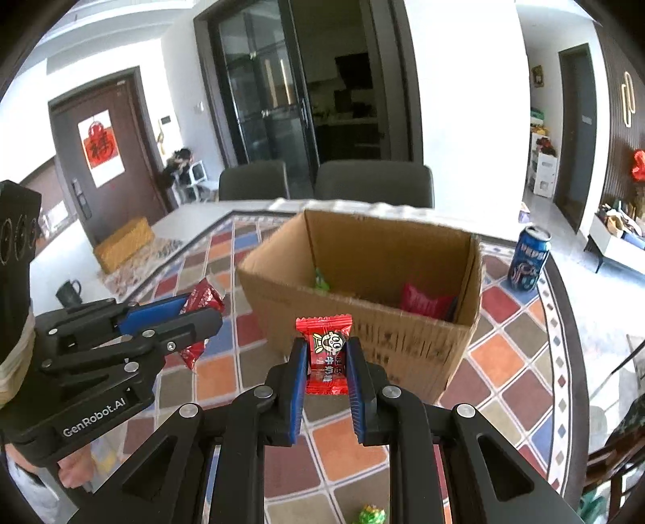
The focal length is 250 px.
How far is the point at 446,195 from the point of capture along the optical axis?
4.051 ft

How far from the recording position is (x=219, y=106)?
1507mm

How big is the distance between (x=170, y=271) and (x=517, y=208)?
1.62m

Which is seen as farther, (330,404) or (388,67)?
(388,67)

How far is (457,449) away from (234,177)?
1135 millimetres

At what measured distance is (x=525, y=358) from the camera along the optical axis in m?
0.25

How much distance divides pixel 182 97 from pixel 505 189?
2551mm

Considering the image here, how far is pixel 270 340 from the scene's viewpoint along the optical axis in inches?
12.43

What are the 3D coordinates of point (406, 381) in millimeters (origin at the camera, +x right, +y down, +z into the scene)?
(78, 101, 217)

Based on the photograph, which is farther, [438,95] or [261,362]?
[438,95]

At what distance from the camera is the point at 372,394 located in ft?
0.25

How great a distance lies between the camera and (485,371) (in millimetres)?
259

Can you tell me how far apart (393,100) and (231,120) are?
1.26 metres

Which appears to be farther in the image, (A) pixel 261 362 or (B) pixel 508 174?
(B) pixel 508 174

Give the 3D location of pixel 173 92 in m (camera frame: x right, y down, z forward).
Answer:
(-1.403, -1.702, 1.473)

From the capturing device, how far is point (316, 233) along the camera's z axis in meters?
0.35

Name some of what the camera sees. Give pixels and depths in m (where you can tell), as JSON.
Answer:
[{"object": "red packet", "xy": [427, 300], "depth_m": 0.300}, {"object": "green-yellow wrapped candy", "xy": [373, 515]}]

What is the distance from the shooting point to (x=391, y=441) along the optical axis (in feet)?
0.21
